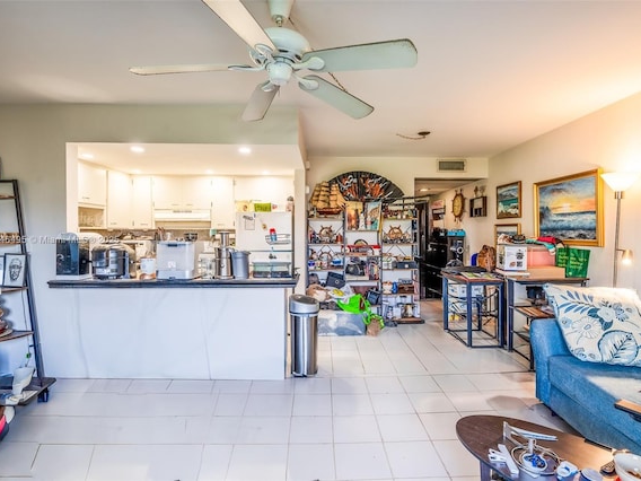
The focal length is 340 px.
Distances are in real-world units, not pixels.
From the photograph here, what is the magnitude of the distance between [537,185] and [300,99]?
309cm

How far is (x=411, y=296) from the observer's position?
16.7ft

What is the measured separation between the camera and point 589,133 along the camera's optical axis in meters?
3.32

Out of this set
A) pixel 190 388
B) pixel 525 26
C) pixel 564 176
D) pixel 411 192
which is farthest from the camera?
pixel 411 192

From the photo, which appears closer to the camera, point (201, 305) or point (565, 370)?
point (565, 370)

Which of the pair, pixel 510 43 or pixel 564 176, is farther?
pixel 564 176

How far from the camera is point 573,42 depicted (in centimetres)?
204

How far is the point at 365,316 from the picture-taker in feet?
14.5

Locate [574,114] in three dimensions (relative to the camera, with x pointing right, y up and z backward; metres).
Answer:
(2.58, 1.27, -3.32)

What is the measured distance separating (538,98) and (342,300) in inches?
122

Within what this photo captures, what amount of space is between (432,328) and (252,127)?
11.5 feet

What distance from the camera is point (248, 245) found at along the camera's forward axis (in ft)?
15.1

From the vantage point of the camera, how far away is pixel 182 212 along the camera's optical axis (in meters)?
5.16

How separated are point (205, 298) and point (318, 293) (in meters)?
1.71

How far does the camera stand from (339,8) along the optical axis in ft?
5.85

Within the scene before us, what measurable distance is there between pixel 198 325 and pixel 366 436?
175 cm

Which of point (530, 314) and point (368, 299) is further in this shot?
point (368, 299)

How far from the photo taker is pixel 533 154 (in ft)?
13.8

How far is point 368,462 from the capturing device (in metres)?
1.97

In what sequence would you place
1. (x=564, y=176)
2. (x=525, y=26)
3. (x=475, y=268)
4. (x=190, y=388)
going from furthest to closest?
1. (x=475, y=268)
2. (x=564, y=176)
3. (x=190, y=388)
4. (x=525, y=26)

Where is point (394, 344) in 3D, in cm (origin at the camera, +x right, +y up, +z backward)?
(88, -124, -398)

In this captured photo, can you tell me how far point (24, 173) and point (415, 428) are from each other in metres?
3.93

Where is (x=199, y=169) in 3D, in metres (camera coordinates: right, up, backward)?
(-1.64, 0.96, -4.70)
